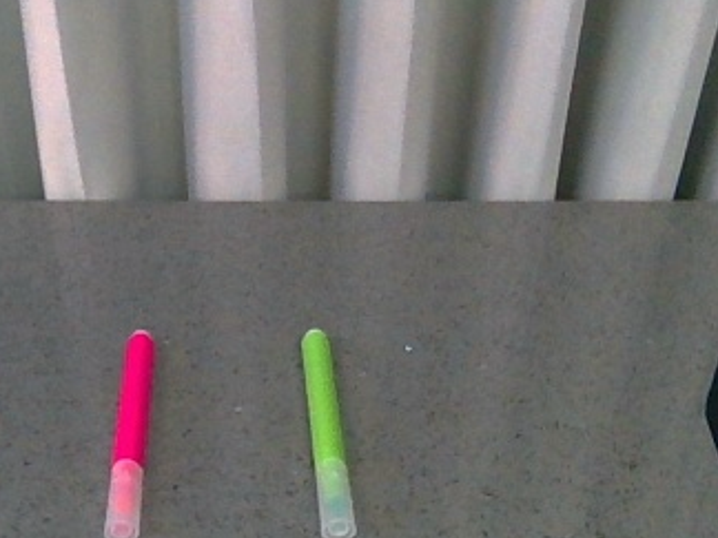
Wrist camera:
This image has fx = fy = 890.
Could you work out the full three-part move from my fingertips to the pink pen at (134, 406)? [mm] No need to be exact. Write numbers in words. Seventy-five millimetres to the left / two hundred sixty-five millimetres down / two hundred sixty-one millimetres forward.
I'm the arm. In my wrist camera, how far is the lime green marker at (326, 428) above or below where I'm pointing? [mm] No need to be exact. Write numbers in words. Two hundred sixty-six millimetres down.
